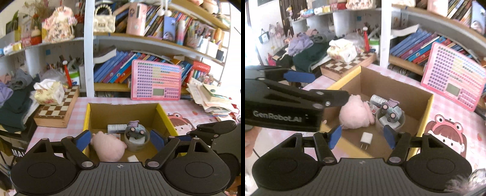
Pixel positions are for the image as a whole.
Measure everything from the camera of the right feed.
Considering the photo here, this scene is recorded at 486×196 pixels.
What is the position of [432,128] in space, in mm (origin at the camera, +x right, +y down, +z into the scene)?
(230, 89, 307)

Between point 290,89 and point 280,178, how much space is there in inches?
2.51

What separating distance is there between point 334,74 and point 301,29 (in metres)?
1.122

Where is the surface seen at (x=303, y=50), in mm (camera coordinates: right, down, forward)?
(-347, -308, 567)

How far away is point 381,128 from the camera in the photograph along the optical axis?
0.960 ft

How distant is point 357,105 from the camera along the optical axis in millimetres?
295

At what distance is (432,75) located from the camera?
41.2 cm

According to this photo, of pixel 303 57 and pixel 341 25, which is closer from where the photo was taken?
pixel 303 57

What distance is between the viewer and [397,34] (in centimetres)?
44.0

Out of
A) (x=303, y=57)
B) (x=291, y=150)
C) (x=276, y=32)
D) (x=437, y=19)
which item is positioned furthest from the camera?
(x=276, y=32)

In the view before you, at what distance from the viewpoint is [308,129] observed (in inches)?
2.83

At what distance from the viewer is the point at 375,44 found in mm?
584

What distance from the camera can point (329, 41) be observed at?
1.900 ft

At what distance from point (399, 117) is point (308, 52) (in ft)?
1.905

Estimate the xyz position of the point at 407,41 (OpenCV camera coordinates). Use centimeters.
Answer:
(23.2, -30.0, 47.6)

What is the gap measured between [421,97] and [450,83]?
25.6 centimetres

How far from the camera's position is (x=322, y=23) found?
0.892m

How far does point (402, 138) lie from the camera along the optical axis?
0.264 feet

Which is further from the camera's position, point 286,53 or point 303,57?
point 286,53

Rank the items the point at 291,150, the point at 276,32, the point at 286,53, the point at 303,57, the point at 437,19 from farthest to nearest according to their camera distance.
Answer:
the point at 276,32 → the point at 286,53 → the point at 303,57 → the point at 437,19 → the point at 291,150

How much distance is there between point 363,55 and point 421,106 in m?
0.403

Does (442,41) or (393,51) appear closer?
(442,41)

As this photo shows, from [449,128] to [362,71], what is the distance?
0.367 meters
